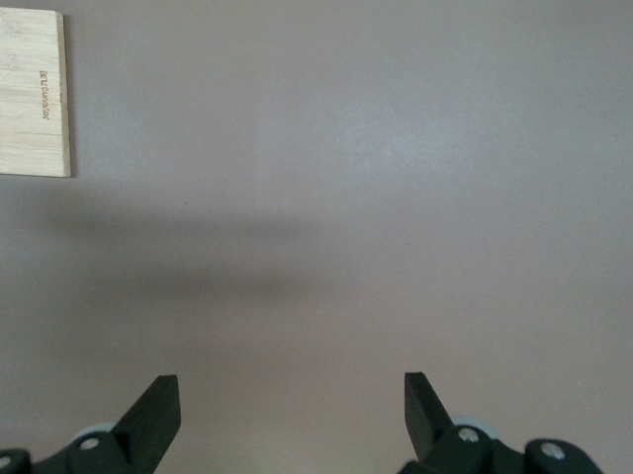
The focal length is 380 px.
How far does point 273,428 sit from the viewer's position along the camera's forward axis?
664 mm

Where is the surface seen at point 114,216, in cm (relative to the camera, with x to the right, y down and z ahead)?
(-32.9, -3.5, 61.2)

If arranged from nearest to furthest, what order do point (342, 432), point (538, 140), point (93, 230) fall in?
point (538, 140)
point (93, 230)
point (342, 432)

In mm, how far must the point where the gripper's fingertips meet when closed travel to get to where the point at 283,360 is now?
503

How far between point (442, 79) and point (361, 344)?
0.431 meters

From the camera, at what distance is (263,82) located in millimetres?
571

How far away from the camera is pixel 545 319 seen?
0.617m

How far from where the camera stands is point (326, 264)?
0.614m

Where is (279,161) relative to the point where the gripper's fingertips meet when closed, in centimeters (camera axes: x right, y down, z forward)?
(-5.0, -17.9, 42.5)

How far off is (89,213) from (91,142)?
0.370ft

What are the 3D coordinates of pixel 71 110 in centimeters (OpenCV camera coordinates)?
(-38.1, -19.9, 58.5)

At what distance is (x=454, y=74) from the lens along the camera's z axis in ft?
1.837

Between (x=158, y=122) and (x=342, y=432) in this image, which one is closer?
(x=158, y=122)

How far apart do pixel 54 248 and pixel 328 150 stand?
1.559ft

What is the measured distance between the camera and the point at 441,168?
1.913ft

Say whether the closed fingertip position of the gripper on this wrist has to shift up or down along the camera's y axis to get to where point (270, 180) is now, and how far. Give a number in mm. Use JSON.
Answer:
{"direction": "up", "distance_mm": 150}

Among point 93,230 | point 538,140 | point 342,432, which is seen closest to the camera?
point 538,140

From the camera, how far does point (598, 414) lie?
640 millimetres

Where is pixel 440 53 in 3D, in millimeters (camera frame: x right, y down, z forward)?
(178, -271, 556)

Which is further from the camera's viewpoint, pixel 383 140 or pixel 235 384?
pixel 235 384

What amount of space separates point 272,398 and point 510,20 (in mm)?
698

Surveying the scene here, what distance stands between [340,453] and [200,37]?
719mm

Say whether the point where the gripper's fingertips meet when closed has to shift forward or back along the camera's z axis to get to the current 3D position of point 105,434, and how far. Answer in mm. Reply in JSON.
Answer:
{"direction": "back", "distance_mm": 58}

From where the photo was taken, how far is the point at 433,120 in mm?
572

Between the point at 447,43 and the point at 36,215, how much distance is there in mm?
695

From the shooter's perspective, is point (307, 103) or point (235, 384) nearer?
point (307, 103)

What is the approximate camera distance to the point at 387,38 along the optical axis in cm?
55.5
